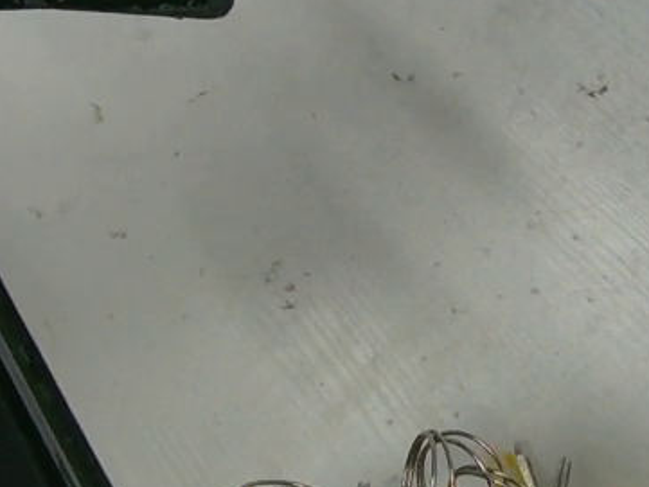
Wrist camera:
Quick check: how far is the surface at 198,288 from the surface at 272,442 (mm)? Just about 74 millimetres.
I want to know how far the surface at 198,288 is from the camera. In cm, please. Depth: 31.5 centimetres.
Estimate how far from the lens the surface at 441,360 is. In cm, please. About 26.6 centimetres.
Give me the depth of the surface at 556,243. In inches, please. Depth: 10.0 inches.
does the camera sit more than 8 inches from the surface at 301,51 yes
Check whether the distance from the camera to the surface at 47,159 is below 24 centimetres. no
